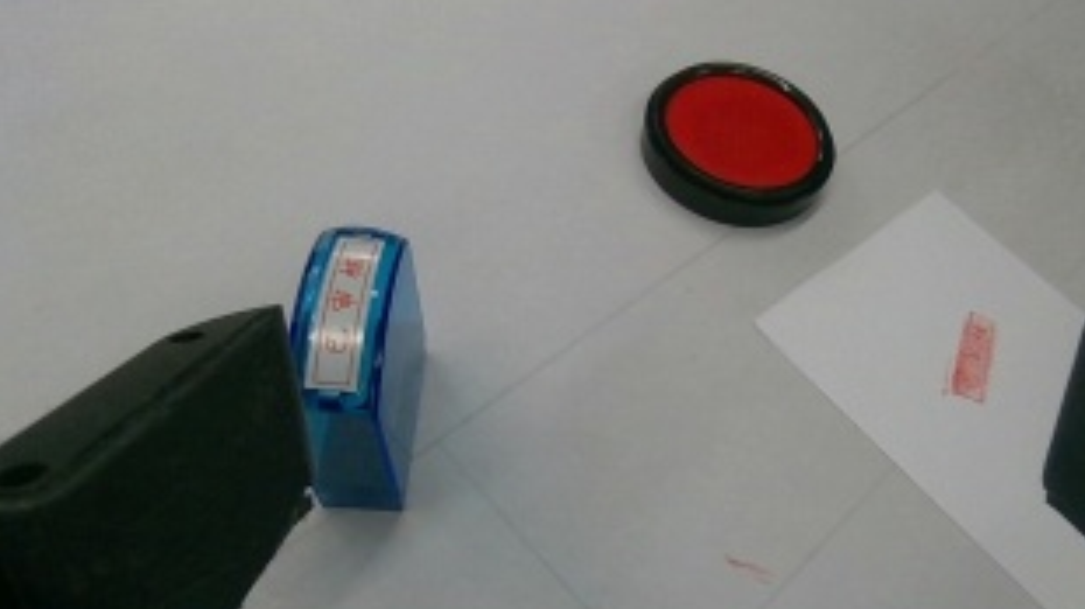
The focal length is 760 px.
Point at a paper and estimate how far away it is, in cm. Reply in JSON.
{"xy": [929, 330], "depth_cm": 25.4}
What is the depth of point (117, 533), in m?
0.061
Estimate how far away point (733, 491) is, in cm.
21.4
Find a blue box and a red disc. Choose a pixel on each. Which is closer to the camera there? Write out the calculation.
Blue box: pixel (355, 313), depth ≈ 15.4 cm
Red disc: pixel (743, 131), depth ≈ 26.7 cm
Depths: 15.4 < 26.7
Closer: blue box
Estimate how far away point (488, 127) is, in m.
0.263
